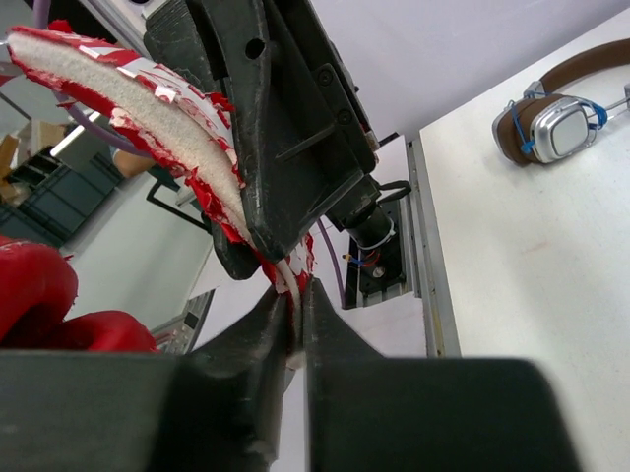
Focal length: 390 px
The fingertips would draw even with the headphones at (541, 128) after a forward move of 30.5 centimeters.
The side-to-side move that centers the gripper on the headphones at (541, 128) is 26.9 centimeters to the right.
